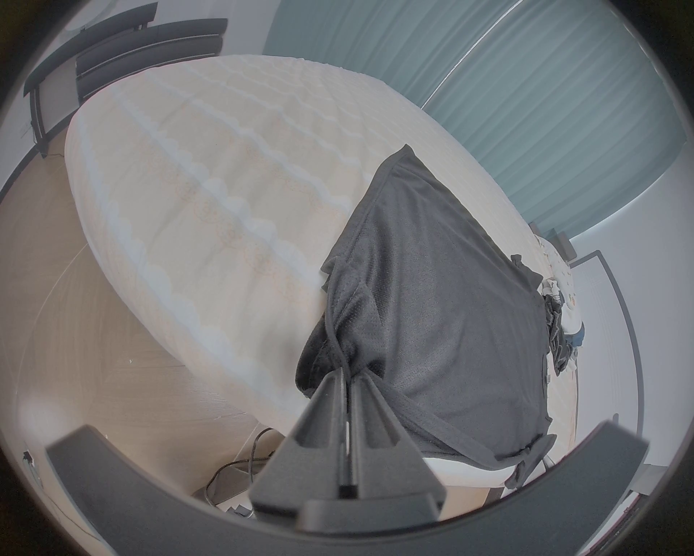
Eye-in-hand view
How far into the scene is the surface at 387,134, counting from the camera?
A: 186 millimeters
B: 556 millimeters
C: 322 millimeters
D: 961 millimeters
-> C: 322 millimeters
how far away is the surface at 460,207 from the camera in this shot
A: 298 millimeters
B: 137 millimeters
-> A: 298 millimeters
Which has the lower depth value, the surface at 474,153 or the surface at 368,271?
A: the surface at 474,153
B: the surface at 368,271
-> B: the surface at 368,271
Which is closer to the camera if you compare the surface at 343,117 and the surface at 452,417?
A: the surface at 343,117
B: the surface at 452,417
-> B: the surface at 452,417
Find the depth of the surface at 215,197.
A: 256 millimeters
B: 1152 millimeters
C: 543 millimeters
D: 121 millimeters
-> D: 121 millimeters
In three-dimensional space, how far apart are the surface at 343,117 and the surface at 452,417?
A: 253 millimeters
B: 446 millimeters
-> B: 446 millimeters
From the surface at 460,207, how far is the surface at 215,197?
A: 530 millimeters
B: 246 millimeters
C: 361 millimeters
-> C: 361 millimeters
